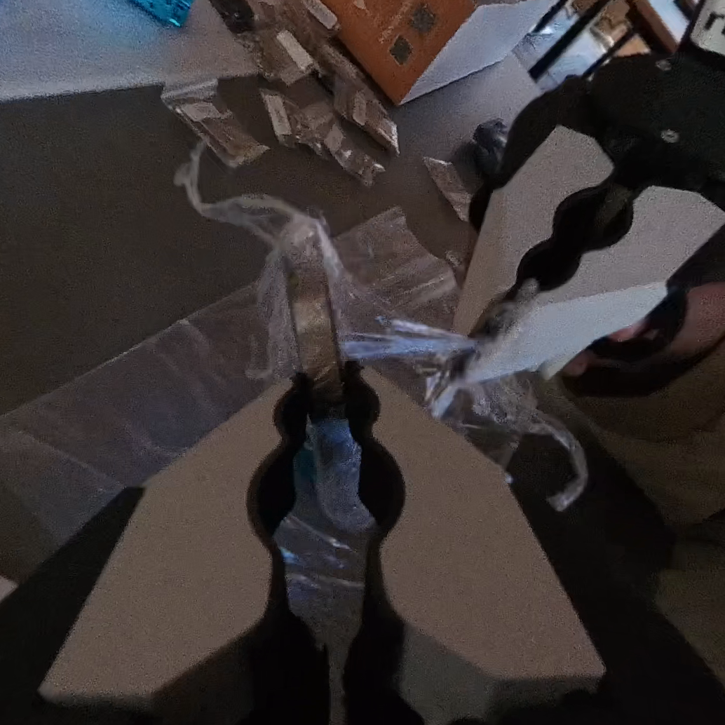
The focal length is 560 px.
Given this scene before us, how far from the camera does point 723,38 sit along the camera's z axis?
21.5 cm

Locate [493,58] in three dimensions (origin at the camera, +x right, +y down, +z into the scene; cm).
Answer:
(14.1, -32.7, 68.1)

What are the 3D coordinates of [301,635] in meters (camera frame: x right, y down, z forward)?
(-0.024, 0.109, 0.210)

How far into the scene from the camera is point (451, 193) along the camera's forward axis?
1.563 feet

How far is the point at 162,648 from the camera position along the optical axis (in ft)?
0.208

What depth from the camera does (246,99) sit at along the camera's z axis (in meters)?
0.362

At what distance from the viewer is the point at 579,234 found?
0.199 metres

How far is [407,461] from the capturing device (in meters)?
0.100

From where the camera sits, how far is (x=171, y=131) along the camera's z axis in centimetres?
30.7

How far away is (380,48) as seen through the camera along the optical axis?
465 mm

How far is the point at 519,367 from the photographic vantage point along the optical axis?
6.35 inches
